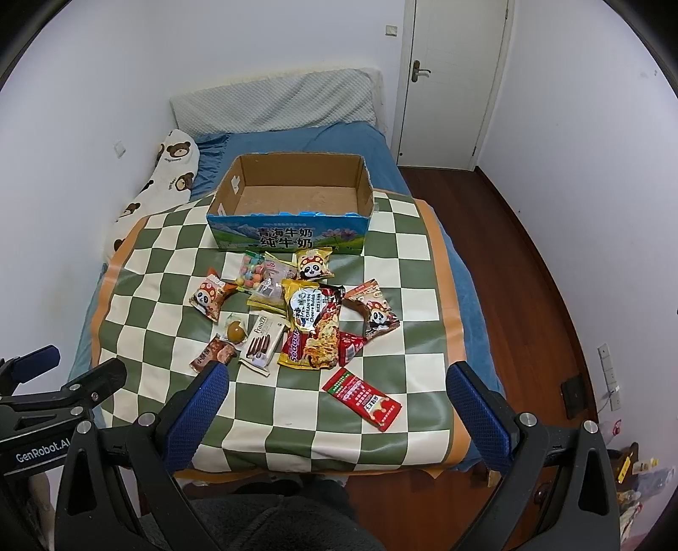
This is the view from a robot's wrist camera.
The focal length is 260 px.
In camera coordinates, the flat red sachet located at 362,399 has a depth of forty centimetres.
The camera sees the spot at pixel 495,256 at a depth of one hundred fifty-three centimetres.
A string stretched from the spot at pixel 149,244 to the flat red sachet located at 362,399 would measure sixty-one centimetres.
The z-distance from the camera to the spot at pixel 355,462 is thirty-six centimetres.
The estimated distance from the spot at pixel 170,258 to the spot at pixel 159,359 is twenty-three centimetres.
